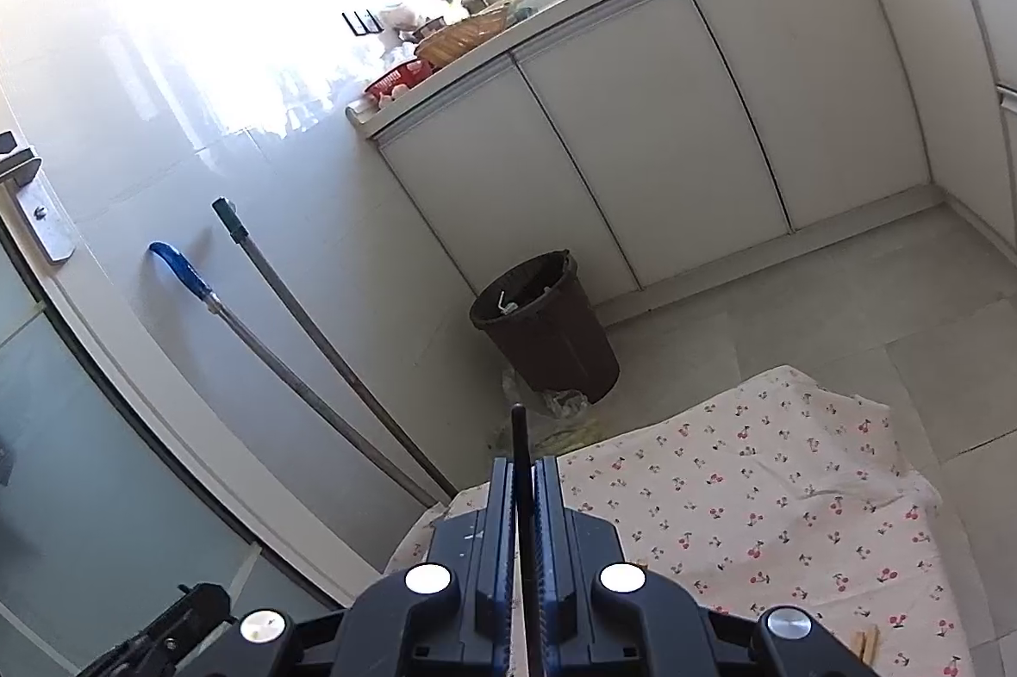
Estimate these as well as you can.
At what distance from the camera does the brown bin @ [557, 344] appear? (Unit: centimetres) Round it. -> 111 cm from the camera.
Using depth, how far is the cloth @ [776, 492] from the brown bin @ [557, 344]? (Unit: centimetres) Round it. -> Estimated: 69 cm.
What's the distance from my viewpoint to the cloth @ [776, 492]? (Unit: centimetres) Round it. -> The cloth @ [776, 492] sits about 46 cm away.
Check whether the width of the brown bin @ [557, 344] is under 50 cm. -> yes
